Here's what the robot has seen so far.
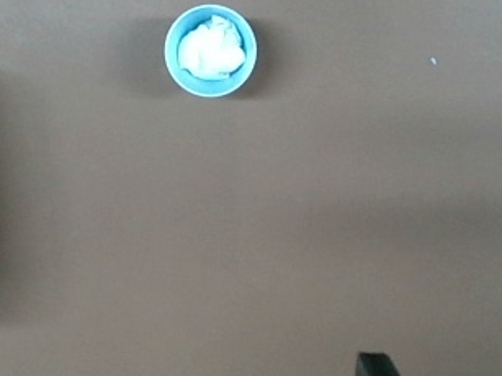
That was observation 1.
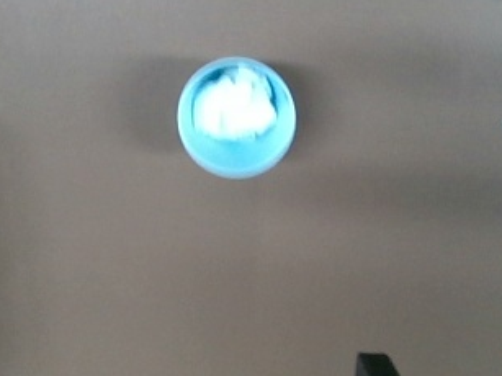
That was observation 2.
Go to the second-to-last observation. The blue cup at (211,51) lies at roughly 57 cm from the camera.
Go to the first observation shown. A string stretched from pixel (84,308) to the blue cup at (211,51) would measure 30 cm.
